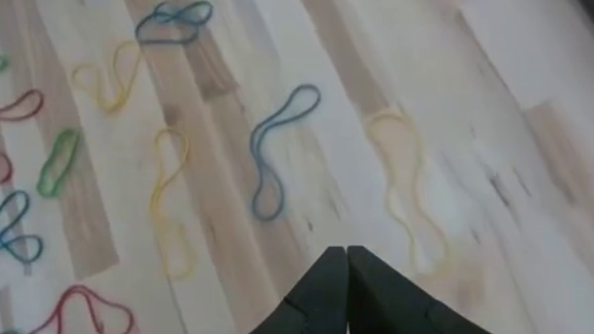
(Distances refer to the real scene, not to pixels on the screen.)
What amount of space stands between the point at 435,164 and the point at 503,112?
77mm

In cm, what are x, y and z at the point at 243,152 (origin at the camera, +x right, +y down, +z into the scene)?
(-5.1, -1.4, 42.0)

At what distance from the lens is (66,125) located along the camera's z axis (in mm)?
465

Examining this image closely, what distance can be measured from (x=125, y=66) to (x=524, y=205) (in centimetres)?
41.6

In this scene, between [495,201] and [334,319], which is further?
[495,201]

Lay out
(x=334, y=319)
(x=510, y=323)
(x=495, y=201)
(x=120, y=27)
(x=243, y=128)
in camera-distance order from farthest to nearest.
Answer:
(x=120, y=27), (x=243, y=128), (x=495, y=201), (x=510, y=323), (x=334, y=319)

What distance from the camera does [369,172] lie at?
39.2 cm

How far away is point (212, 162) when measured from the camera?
42.3 cm

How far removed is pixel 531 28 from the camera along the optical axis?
399 millimetres

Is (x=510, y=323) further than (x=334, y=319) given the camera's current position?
Yes

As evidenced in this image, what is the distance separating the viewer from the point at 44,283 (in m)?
0.422

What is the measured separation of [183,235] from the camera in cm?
40.9

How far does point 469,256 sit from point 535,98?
153 millimetres

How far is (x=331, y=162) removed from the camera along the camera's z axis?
0.401 m

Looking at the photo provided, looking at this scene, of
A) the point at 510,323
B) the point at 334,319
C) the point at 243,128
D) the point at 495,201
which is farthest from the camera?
the point at 243,128

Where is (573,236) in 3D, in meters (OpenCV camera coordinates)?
(0.225, 0.057, 0.346)

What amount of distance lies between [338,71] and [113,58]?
24.6 cm

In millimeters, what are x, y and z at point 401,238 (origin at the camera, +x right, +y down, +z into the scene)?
(90, 61, 371)

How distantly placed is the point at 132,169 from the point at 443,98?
308mm

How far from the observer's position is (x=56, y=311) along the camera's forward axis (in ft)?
1.348

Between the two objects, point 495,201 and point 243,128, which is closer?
point 495,201

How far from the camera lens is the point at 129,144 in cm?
44.6

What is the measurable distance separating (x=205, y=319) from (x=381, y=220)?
179 mm
